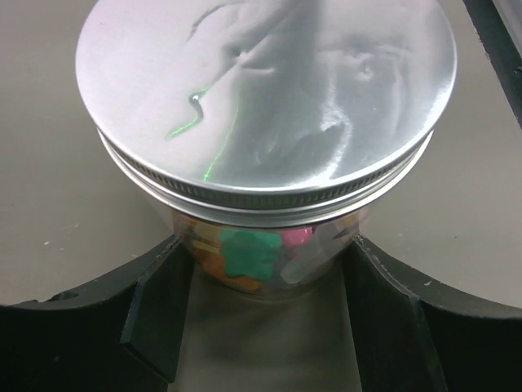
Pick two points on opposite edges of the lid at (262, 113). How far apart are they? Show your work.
Real size ≈ 6.8 cm
Edge pixels: (90, 113), (440, 113)
Size in the image = 440 − 90 = 350 px
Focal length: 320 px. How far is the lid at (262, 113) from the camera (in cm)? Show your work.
Distance = focal length × real size / size in the image = 320 × 6.8 / 350 = 6.2 cm
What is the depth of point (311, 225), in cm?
6.5
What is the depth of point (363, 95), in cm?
6.2
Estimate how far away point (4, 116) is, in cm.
18.5
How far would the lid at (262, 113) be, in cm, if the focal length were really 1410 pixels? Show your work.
Distance = focal length × real size / size in the image = 1410 × 6.8 / 350 = 27.4 cm
